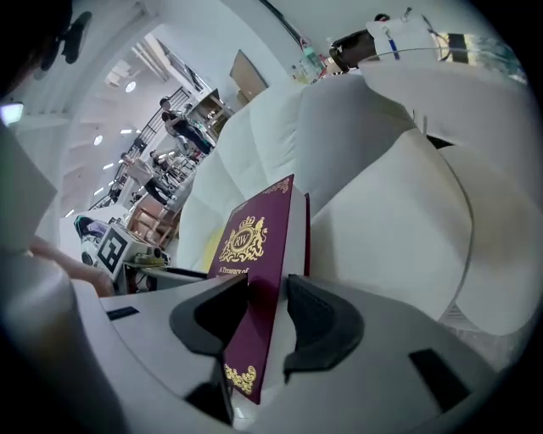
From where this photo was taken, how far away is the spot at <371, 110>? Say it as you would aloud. Eleven centimetres
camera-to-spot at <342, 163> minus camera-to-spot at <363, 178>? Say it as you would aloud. Three centimetres
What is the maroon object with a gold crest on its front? A hardcover book
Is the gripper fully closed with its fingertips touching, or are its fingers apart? Fingers apart, around a book
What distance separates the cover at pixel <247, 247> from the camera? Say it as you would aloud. Twelve centimetres
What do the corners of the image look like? They are dark, with the view fading to black around a wide, fisheye-style picture.
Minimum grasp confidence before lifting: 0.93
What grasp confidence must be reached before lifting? At least 0.93
